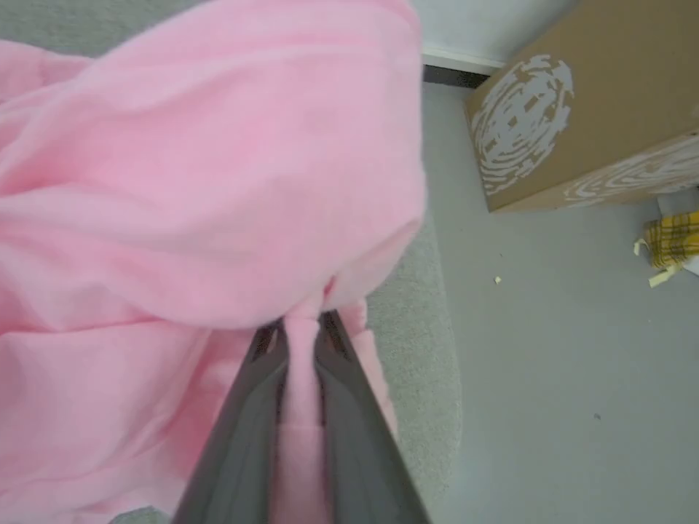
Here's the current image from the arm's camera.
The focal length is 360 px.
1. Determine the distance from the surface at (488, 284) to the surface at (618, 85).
about 37.2 cm
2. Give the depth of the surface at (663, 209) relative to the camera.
about 93.0 cm
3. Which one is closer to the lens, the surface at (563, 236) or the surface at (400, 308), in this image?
the surface at (400, 308)
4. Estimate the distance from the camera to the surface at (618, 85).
about 57.7 cm
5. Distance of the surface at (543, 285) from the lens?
about 77.3 cm
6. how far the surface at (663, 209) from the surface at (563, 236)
about 32.0 cm
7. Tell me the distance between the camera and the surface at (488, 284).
about 71.9 cm
